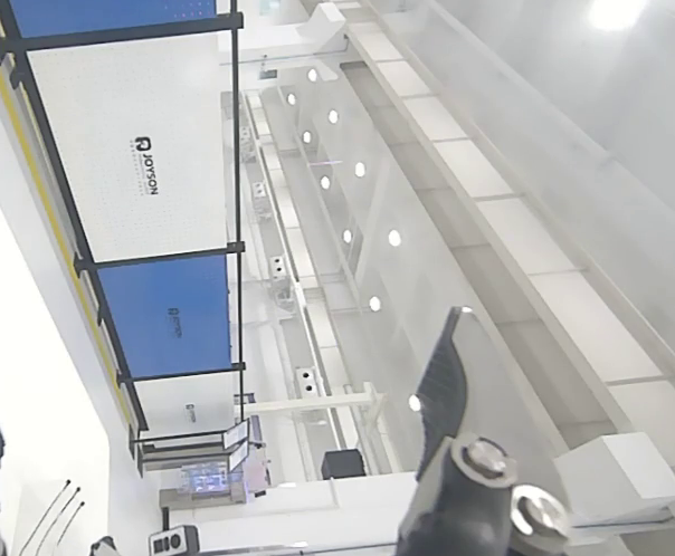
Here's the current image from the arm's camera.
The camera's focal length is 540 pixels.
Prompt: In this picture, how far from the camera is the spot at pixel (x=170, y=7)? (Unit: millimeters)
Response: Somewhere near 2018 mm.

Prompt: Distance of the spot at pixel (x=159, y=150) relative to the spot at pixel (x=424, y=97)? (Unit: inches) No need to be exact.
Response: Somewhere around 124 in.

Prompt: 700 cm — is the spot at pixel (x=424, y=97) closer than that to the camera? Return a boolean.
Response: true

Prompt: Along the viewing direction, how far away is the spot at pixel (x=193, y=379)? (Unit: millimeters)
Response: Estimated at 3375 mm.

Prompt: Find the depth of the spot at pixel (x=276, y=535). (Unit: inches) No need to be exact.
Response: 145 in from the camera.

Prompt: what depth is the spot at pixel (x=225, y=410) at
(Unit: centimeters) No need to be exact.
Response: The depth is 370 cm.

